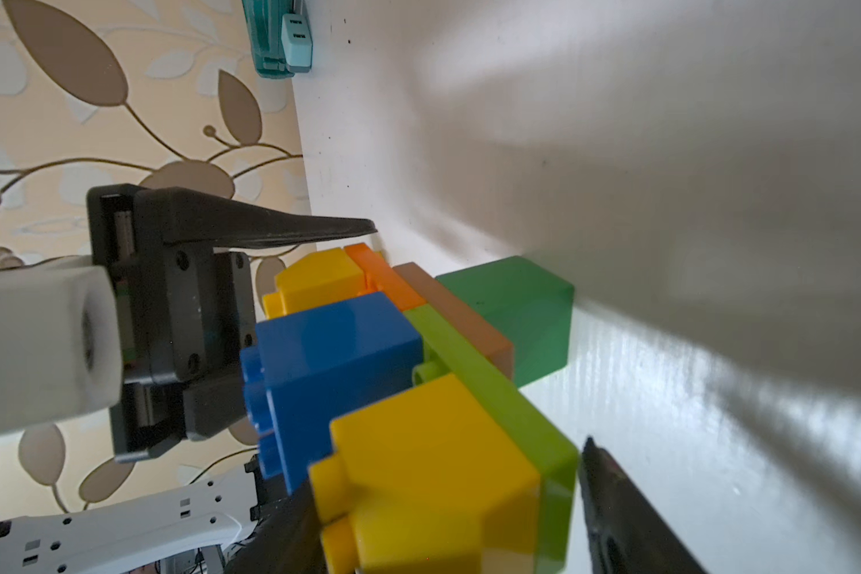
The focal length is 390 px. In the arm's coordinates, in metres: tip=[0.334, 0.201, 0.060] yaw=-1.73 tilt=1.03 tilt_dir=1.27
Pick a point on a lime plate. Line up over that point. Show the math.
Lime plate: pixel (487, 389)
Where the gripper would land: (613, 395)
Offset right in the picture ≈ 0.004 m
Offset up in the picture ≈ 0.025 m
Picture right, in the arm's axes = (cos(yaw), sin(yaw)) = (cos(-1.73), sin(-1.73)) = (-0.159, -0.987)
Picture up, in the arm's axes = (-sin(yaw), cos(yaw)) = (0.987, -0.159)
Move = offset right × picture right + offset up × picture up = 0.004 × (-0.159, -0.987) + 0.025 × (0.987, -0.159) = (0.024, -0.008) m
New position = tip + move = (0.334, 0.201) + (0.024, -0.008) = (0.358, 0.193) m
Distance to move = √(0.024² + (-0.008)²) = 0.025 m
Already lined up (within 0.02 m)? 0.025 ≥ 0.02, so no
